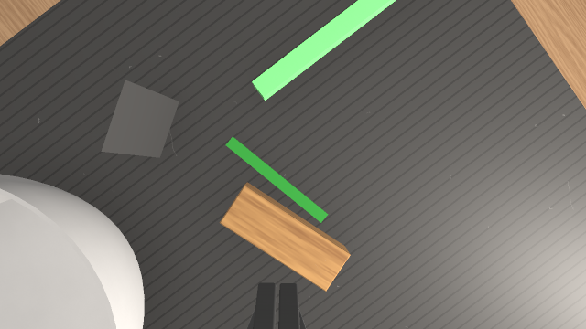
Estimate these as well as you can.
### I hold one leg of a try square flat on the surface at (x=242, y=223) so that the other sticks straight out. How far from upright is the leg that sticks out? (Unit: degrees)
0 deg

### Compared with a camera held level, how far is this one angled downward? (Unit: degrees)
86 deg

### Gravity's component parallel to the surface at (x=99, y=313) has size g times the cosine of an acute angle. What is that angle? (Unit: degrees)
90 deg

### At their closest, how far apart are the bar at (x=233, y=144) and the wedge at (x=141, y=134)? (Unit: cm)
4.4 cm

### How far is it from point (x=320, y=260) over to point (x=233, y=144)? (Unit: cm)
10.6 cm

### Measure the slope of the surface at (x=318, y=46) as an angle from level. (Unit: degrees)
1 deg

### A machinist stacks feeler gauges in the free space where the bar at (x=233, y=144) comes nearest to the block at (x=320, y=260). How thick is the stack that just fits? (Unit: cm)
0.5 cm

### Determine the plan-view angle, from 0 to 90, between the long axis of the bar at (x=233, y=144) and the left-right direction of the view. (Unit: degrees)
40 deg

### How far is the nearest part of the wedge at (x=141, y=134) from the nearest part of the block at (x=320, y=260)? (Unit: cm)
6.6 cm

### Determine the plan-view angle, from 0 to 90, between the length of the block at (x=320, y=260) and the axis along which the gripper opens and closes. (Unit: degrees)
32 deg

